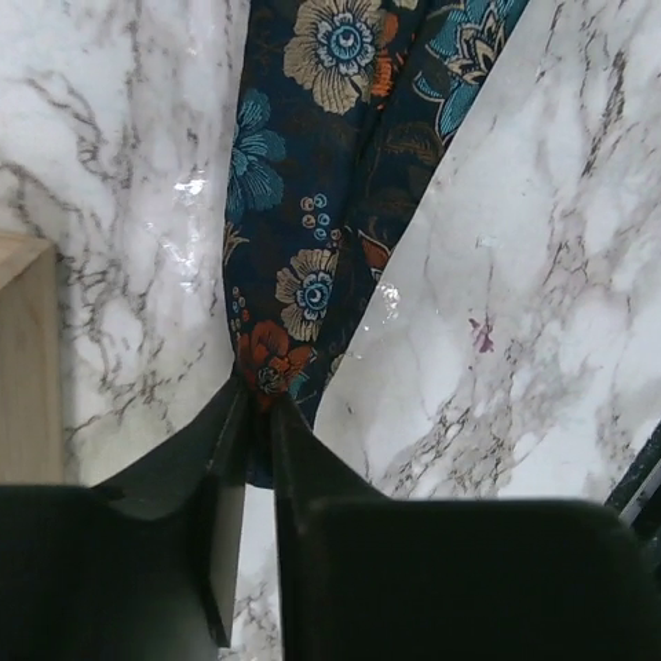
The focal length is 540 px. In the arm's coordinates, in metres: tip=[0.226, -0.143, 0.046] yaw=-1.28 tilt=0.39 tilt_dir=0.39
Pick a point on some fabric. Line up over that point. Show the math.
Fabric: at (361, 88)
Spot straight below the gripper: (265, 346)
Offset right in the picture ≈ 0.026 m
Offset up in the picture ≈ 0.079 m
Picture right, in the arm's axes = (cos(yaw), sin(yaw)) = (cos(-1.28), sin(-1.28)) = (0.287, -0.958)
Picture up, in the arm's axes = (-sin(yaw), cos(yaw)) = (0.958, 0.287)
Move = offset right * picture right + offset up * picture up = 0.026 * (0.287, -0.958) + 0.079 * (0.958, 0.287) = (0.083, -0.002) m
Goal = tip + move = (0.226, -0.143) + (0.083, -0.002) = (0.309, -0.145) m
Distance to move = sqrt(0.083^2 + (-0.002)^2) = 0.083 m
Lined up to begin with (within 0.02 m)? 0.083 >= 0.02, so no
